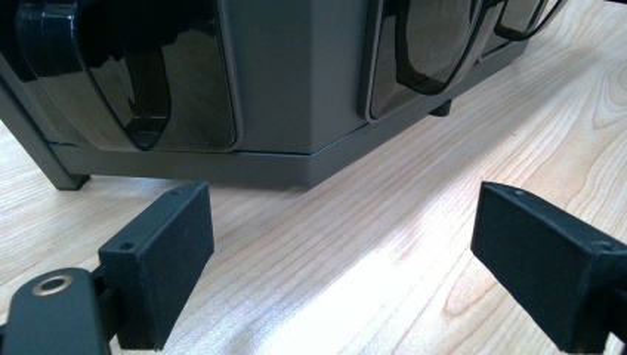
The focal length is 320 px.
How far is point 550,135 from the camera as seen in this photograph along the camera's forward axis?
20.9cm

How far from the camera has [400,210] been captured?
0.527 feet

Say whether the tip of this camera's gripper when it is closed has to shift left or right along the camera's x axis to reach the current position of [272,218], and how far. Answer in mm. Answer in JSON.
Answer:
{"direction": "left", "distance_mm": 30}

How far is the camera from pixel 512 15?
21.3 cm

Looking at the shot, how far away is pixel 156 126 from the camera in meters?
0.126

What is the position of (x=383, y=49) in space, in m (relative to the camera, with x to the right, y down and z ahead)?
(0.029, -0.053, 0.133)

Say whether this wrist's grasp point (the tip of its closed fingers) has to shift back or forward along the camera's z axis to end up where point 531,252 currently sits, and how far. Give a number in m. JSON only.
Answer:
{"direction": "back", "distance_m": 0.042}

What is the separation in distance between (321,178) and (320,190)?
18mm

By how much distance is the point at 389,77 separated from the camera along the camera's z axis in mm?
147

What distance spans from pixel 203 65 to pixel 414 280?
117 mm

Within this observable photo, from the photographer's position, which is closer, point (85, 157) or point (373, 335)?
point (373, 335)

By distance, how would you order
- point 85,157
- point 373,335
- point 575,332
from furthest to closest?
1. point 85,157
2. point 373,335
3. point 575,332

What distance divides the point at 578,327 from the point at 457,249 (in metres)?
0.084

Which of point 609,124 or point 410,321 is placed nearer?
point 410,321

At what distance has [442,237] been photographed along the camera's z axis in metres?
0.148

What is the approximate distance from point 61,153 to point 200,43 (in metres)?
0.099

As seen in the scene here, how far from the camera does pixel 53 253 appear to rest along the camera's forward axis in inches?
5.60

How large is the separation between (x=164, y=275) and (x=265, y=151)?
0.082 m

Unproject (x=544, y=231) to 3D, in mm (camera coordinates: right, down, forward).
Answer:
(49, 11, 68)

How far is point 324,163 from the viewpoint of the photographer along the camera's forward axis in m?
0.150

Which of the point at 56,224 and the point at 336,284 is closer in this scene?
the point at 336,284

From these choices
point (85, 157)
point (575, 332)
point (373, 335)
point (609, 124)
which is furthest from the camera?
point (609, 124)

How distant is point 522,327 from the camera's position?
11.8 centimetres

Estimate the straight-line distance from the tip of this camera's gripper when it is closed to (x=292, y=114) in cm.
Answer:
4.0

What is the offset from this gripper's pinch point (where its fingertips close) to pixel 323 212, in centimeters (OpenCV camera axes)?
(-0.5, 1.0, 4.7)

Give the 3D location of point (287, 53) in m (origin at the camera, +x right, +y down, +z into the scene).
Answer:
(-0.009, -0.044, 0.113)

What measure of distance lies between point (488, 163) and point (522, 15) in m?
0.115
